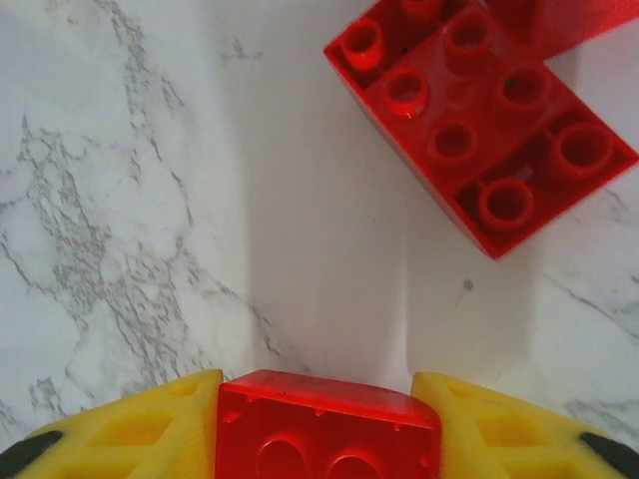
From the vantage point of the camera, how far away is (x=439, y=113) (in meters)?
0.08

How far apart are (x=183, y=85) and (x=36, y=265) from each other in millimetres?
86

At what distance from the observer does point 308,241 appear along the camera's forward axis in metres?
0.11

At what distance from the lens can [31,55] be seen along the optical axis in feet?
0.52

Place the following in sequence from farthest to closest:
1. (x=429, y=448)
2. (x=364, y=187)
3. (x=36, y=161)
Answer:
(x=36, y=161)
(x=364, y=187)
(x=429, y=448)

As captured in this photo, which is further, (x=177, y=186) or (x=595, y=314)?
(x=177, y=186)

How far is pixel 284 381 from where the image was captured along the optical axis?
0.300ft

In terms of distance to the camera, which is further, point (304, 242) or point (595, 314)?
point (304, 242)

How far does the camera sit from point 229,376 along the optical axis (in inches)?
4.45

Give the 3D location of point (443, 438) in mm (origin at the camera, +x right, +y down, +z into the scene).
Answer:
(23, 36, 72)

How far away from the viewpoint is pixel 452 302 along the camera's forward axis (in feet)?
0.32

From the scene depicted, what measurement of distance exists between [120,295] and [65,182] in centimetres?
5.1

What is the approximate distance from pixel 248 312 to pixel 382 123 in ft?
0.21

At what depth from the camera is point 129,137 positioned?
136 millimetres

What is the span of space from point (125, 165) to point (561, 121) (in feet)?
0.42

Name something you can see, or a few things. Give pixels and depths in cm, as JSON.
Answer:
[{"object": "small red studded plastic brick", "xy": [328, 439], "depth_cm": 7.5}]

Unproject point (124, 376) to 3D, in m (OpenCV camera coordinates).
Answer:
(-0.063, 0.043, 0.125)

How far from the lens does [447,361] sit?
95 millimetres
